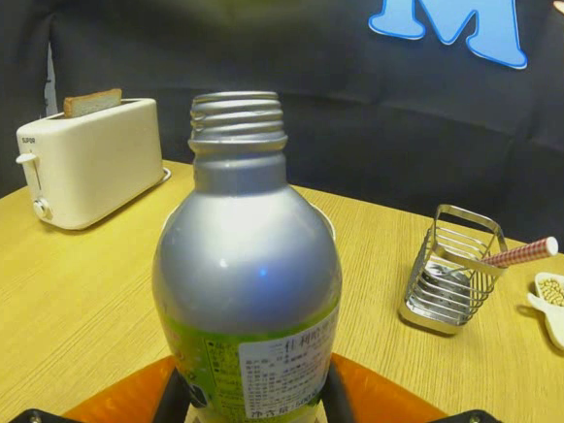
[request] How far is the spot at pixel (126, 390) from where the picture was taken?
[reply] about 92 mm
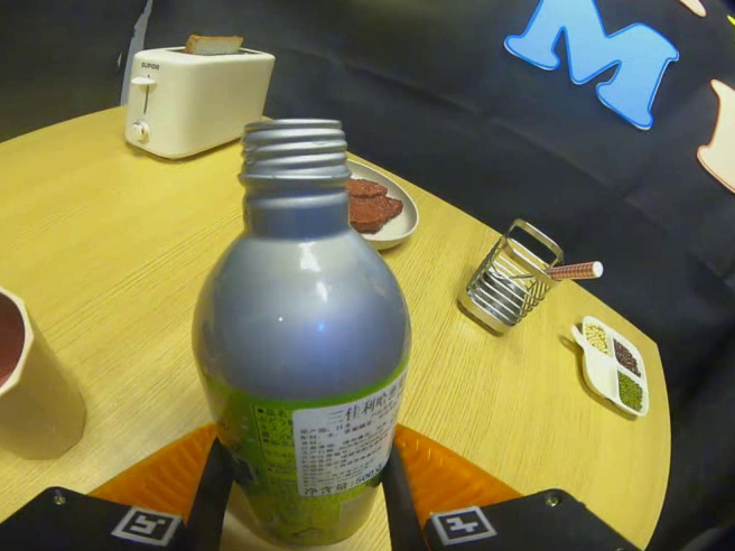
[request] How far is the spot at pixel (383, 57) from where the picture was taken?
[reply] about 560 mm
